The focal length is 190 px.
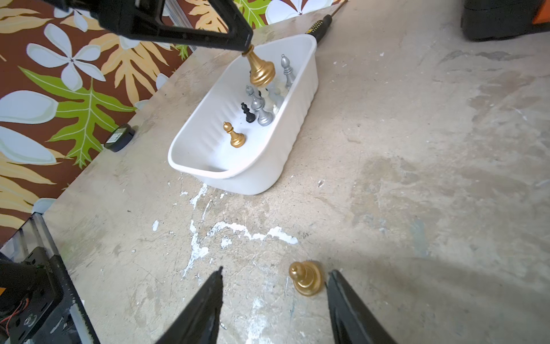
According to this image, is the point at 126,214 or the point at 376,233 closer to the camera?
the point at 376,233

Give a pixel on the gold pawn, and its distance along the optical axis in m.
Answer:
(306, 278), 0.159 m

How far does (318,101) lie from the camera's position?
297mm

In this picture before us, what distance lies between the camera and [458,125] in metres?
0.19

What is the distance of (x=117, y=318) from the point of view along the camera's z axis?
0.23 meters

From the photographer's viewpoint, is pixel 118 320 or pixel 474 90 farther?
pixel 118 320

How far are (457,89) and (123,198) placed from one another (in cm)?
54.4

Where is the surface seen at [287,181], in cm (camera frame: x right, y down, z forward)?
(1.7, 1.2, 24.0)

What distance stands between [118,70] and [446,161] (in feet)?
2.77

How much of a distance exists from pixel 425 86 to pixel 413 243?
18.1cm

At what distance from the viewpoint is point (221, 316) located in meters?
0.19

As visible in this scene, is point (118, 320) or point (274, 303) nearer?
point (274, 303)

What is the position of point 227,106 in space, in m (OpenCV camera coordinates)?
(-0.082, -0.108, 0.345)

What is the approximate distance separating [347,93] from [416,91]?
0.08m

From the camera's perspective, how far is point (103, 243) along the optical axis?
328mm

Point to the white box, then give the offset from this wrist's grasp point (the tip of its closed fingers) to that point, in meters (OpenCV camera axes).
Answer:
(268, 166), offset (-0.007, -0.056, 0.121)

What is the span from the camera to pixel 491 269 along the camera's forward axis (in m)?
0.13

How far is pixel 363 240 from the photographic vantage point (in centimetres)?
17.2

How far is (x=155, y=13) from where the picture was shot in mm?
113
